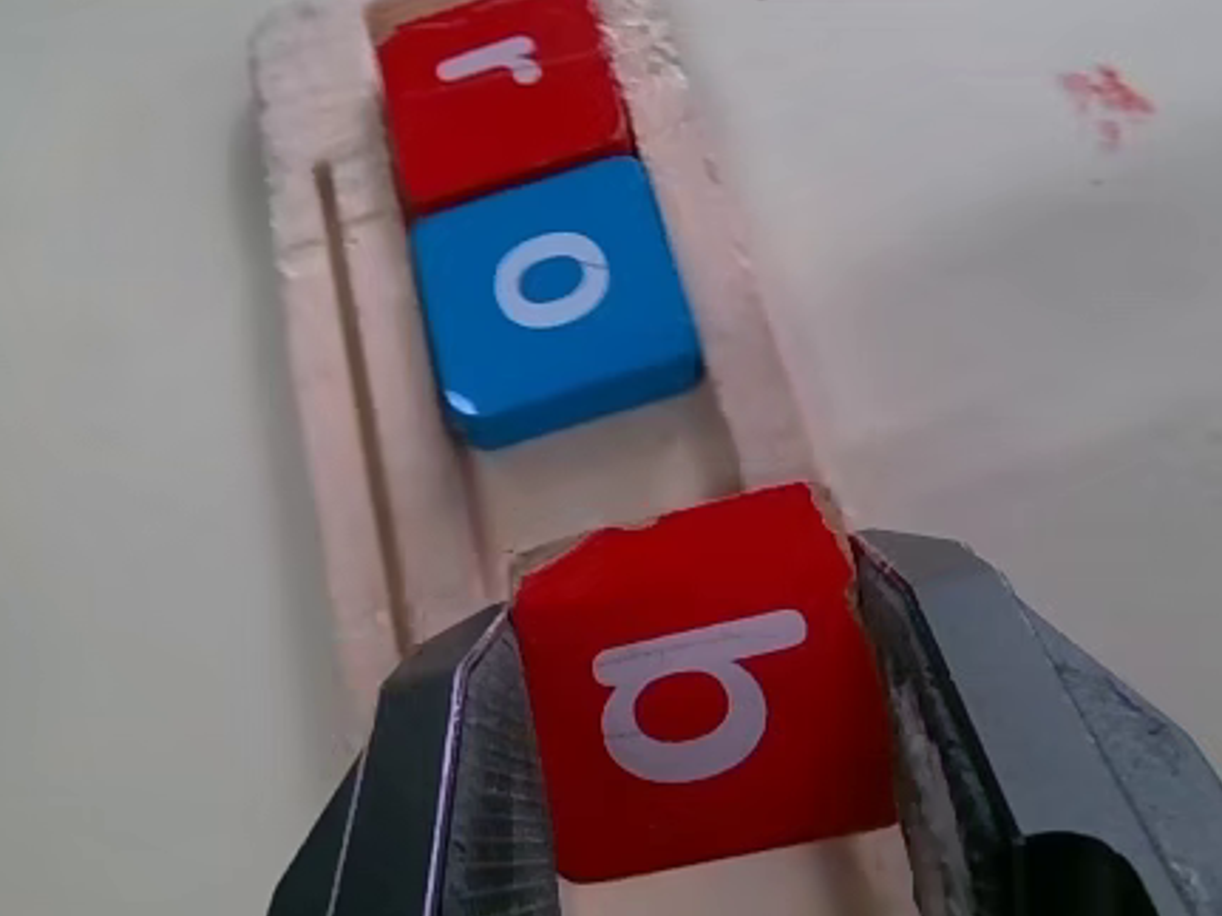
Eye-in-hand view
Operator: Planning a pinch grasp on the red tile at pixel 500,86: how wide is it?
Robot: 0.030 meters
